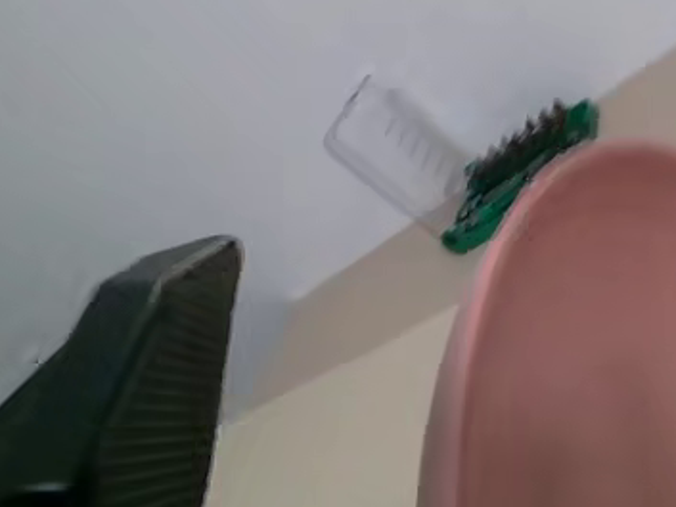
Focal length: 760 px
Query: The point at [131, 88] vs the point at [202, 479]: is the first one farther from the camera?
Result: Yes.
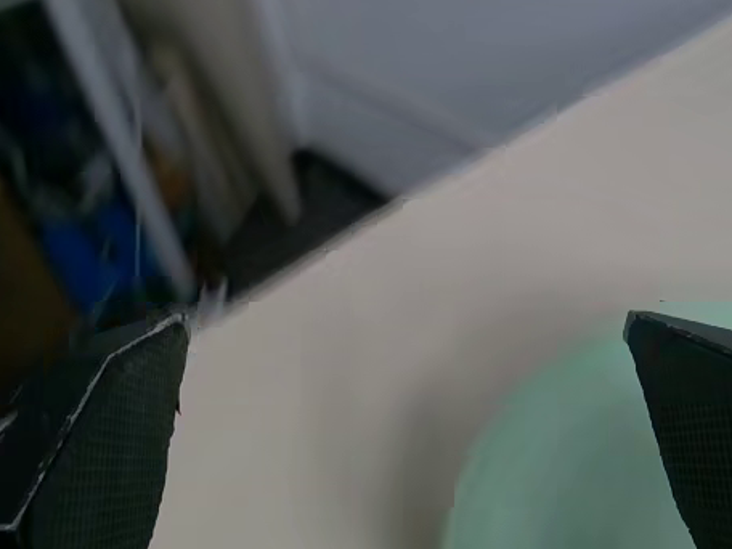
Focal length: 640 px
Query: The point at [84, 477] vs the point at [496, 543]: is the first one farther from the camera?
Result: No.
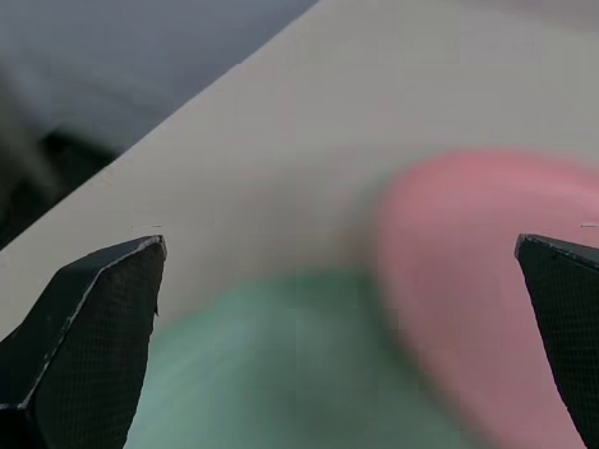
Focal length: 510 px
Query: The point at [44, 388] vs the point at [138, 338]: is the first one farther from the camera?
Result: No.
